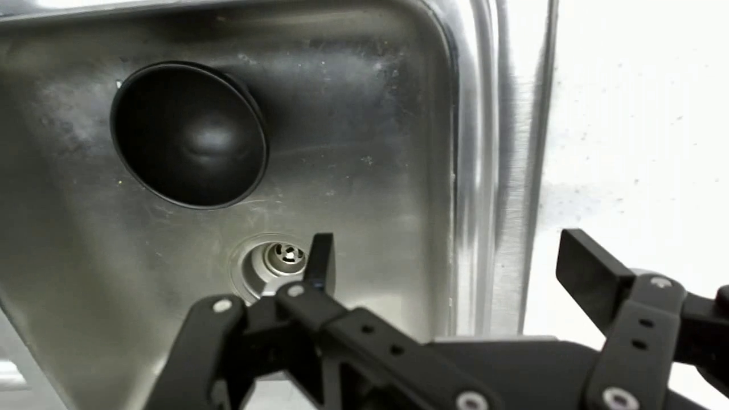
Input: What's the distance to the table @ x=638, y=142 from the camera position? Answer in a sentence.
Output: The camera sees the table @ x=638, y=142 at a depth of 25 centimeters.
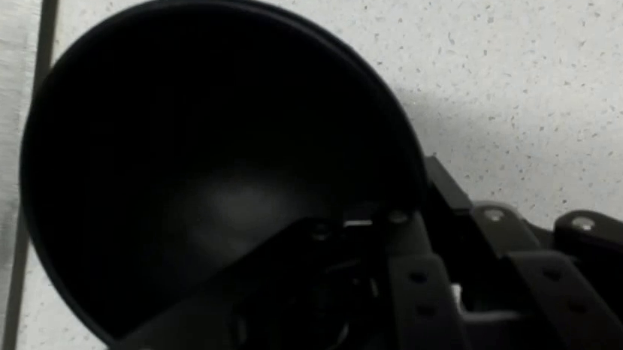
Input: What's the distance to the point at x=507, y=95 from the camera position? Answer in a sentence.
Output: The camera sees the point at x=507, y=95 at a depth of 29 centimeters.
